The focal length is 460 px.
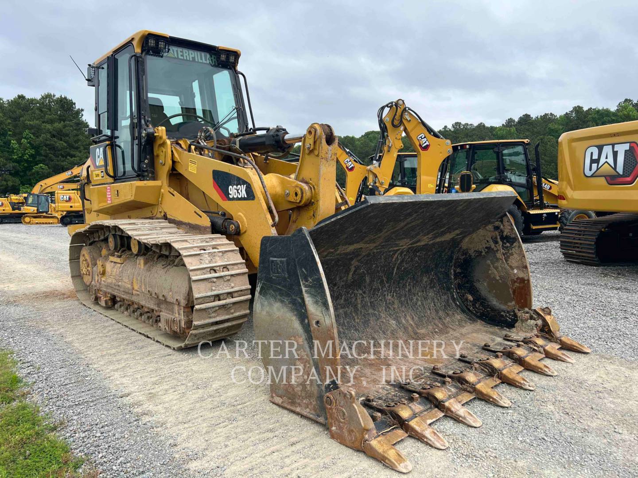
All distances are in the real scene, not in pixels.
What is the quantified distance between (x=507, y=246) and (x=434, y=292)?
730 millimetres

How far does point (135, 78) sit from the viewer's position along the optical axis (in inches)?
188

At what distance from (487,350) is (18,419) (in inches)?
123

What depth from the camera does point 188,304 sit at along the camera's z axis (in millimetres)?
3711

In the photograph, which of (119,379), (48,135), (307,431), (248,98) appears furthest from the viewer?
(48,135)

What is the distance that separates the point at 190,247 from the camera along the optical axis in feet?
12.2

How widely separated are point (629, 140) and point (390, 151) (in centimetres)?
403

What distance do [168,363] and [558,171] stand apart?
668cm

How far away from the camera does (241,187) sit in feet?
13.1

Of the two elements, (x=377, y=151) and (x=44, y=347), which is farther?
(x=377, y=151)

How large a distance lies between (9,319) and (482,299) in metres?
5.07

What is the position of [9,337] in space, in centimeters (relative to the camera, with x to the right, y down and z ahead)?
(-300, 95, 447)

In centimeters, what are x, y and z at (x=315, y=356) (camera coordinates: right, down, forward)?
(-2, 65, 253)

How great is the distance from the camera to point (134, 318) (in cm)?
477

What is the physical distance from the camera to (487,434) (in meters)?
2.47

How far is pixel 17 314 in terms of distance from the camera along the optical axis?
5441mm

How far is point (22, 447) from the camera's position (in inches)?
95.6

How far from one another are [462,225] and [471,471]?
2.10 meters

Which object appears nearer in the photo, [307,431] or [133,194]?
[307,431]

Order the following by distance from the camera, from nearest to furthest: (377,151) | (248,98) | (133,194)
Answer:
(133,194) < (248,98) < (377,151)

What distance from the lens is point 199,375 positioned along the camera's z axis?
11.0 ft

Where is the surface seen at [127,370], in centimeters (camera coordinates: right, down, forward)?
(-145, 100, 348)
